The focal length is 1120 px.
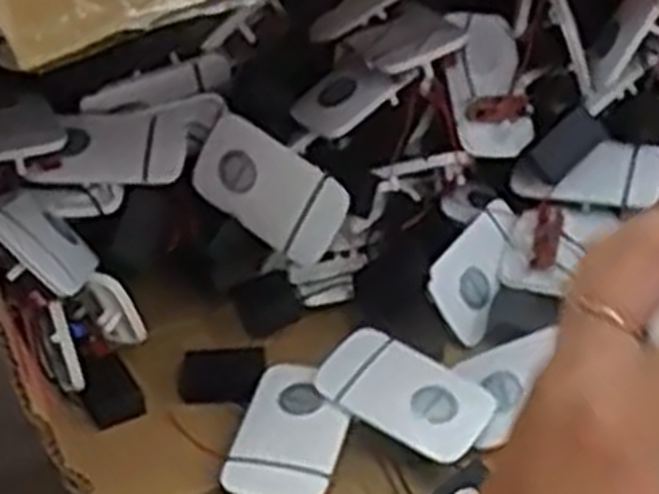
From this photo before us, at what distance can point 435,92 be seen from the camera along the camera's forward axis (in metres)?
0.704

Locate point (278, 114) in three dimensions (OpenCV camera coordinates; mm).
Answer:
(-33, -85, 725)

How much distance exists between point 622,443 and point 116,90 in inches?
18.37

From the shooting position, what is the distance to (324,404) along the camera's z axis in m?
0.626

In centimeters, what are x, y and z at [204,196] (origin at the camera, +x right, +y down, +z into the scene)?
(-7.6, -3.1, 68.8)

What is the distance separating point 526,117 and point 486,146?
3.1 centimetres

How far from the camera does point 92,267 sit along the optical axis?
0.636 metres

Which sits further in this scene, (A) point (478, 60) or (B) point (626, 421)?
(A) point (478, 60)

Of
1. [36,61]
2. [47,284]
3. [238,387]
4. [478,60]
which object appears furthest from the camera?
[478,60]

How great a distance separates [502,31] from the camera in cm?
74.1

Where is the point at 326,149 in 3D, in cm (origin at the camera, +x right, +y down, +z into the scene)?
(-0.2, -6.1, 71.5)

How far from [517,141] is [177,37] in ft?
0.736

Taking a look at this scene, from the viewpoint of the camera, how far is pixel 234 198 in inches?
27.17

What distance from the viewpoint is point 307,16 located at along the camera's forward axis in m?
0.721

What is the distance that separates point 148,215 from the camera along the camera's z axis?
0.670 meters

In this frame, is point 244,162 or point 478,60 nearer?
point 244,162

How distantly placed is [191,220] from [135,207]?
40mm

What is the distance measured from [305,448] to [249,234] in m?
0.154

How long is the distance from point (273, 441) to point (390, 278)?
14.0 cm

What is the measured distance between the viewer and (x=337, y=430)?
61.6cm

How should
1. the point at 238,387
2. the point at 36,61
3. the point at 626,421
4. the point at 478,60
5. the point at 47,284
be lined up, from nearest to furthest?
the point at 626,421
the point at 36,61
the point at 47,284
the point at 238,387
the point at 478,60

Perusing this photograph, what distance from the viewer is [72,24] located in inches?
18.17

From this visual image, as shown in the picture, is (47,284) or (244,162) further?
(244,162)
